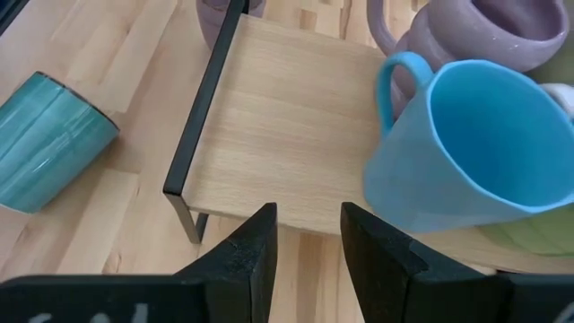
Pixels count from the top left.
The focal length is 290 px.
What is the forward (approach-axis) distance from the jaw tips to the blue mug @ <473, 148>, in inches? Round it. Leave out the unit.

4

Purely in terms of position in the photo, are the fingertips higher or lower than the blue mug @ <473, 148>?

lower

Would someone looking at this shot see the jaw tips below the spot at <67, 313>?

no

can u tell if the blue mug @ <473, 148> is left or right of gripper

right

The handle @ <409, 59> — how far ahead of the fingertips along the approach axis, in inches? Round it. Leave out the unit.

4

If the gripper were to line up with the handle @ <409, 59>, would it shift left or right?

right

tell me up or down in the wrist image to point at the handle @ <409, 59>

up

